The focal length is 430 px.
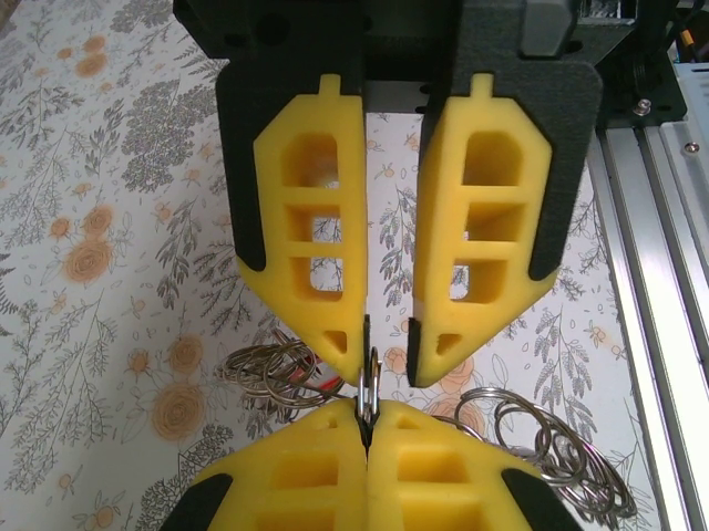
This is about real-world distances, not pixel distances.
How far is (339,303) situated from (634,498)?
0.853 feet

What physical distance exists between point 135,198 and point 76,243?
66 millimetres

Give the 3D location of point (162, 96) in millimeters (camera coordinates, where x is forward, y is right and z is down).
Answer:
(469, -215, -186)

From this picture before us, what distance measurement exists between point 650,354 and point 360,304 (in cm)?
27.6

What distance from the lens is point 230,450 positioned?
0.293 meters

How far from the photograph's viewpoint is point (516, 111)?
0.255 feet

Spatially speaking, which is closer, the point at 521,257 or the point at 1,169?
the point at 521,257

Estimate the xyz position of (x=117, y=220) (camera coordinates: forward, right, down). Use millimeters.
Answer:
(399, -224, -42)

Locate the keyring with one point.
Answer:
(371, 389)

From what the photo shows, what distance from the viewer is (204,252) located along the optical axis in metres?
0.369

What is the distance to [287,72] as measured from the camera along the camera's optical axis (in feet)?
0.257

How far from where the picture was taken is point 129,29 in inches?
21.17

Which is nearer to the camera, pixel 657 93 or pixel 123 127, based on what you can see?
pixel 657 93

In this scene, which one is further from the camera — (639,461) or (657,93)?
(657,93)

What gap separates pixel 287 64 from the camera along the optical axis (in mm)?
78

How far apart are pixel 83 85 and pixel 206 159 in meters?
0.222

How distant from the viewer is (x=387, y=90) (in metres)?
0.117

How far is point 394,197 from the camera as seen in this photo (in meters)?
0.365
